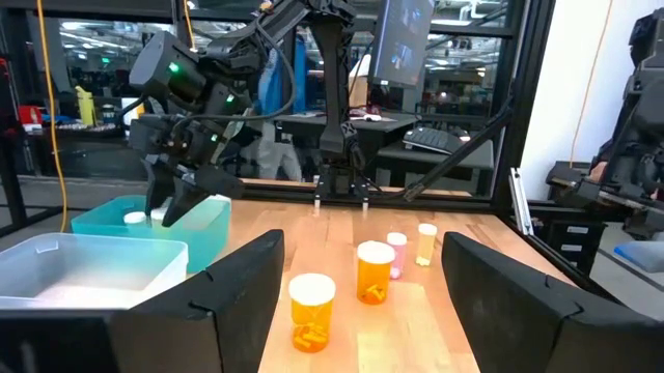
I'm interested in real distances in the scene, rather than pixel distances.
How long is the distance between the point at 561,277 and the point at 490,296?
58.3cm

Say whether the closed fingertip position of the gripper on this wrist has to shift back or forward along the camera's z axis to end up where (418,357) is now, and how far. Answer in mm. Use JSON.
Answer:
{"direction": "forward", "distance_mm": 243}

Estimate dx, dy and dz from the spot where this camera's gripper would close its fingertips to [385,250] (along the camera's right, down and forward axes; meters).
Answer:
(0.055, 0.059, 0.324)

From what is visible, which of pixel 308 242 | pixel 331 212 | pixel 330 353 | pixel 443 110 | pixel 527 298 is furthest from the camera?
pixel 443 110

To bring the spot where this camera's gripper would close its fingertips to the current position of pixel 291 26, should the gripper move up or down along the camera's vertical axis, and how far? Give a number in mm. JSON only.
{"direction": "up", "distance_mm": 276}

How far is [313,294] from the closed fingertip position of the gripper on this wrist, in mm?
247

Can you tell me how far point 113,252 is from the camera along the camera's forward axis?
1.394 ft

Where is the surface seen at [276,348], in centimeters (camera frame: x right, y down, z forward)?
(-6.2, 16.8, 35.2)

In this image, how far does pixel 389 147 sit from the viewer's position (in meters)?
1.240

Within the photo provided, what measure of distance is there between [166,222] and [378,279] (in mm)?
296

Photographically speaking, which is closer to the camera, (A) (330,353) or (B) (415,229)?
(A) (330,353)

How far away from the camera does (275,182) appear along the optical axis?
0.905 m

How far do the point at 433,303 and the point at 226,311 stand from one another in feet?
1.425

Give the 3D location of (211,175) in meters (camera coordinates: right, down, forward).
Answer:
(-0.160, -0.018, 0.433)

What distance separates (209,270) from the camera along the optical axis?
0.076m

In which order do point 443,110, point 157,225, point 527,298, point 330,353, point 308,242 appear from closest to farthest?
1. point 527,298
2. point 330,353
3. point 157,225
4. point 308,242
5. point 443,110

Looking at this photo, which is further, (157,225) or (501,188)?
(501,188)

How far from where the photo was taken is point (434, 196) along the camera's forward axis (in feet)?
2.892

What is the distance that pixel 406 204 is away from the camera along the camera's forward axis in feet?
2.732

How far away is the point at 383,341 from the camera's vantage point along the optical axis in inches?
14.70

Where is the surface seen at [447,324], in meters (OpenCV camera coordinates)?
(0.138, 0.166, 0.409)

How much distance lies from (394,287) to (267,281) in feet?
1.388

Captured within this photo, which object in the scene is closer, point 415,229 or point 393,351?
point 393,351

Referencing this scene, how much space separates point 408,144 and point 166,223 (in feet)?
3.130

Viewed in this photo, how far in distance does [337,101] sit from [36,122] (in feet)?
9.632

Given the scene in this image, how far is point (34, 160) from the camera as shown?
327.4 cm

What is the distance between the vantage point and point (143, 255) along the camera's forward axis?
424 mm
